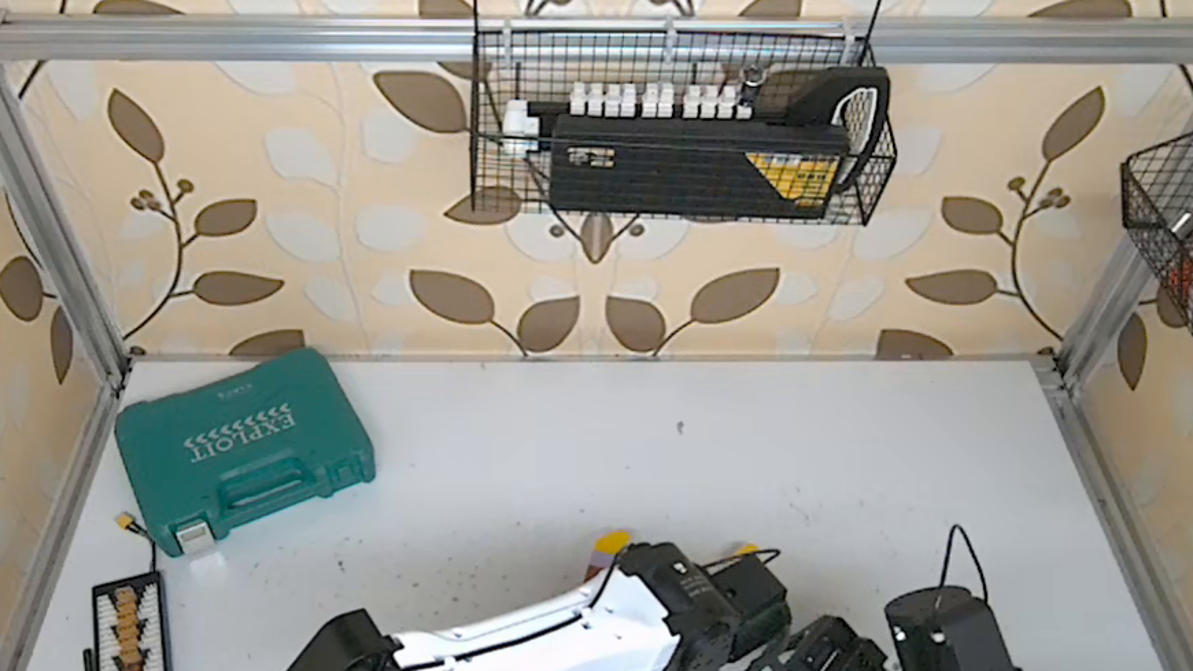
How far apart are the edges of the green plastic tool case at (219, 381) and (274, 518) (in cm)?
18.0
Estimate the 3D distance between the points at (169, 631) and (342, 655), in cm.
55.7
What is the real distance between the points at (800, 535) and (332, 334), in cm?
60.4
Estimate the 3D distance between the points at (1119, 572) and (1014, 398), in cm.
25.0
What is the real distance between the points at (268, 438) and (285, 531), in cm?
10.4
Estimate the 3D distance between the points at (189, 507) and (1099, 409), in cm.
107.7
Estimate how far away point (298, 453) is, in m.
1.07
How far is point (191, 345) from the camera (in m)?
1.26
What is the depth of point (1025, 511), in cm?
109.3
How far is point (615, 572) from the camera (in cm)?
62.1
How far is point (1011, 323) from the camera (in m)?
1.21
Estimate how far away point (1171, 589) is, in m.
1.08
